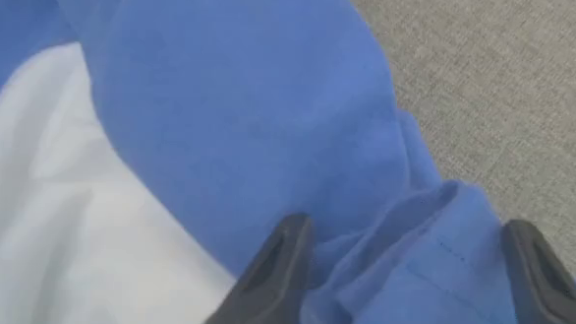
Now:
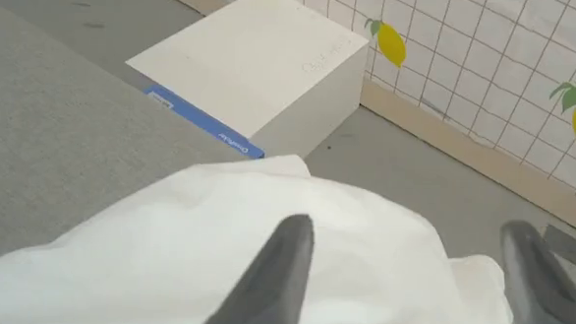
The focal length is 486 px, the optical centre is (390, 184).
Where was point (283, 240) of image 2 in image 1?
on the gripper
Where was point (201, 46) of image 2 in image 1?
out of view
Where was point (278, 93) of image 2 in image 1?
out of view
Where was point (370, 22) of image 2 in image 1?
out of view
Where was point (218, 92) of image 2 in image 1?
out of view
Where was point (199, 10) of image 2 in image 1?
out of view
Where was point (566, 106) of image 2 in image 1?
out of view
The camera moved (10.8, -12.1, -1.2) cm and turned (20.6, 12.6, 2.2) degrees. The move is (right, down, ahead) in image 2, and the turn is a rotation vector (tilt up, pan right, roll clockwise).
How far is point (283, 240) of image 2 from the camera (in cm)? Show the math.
Match in image 1: it moves with the camera, so can't triangulate
Depth ≈ 9.6 cm
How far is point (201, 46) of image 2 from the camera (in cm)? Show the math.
Match in image 1: out of view, so can't triangulate
Depth ≈ 70.9 cm
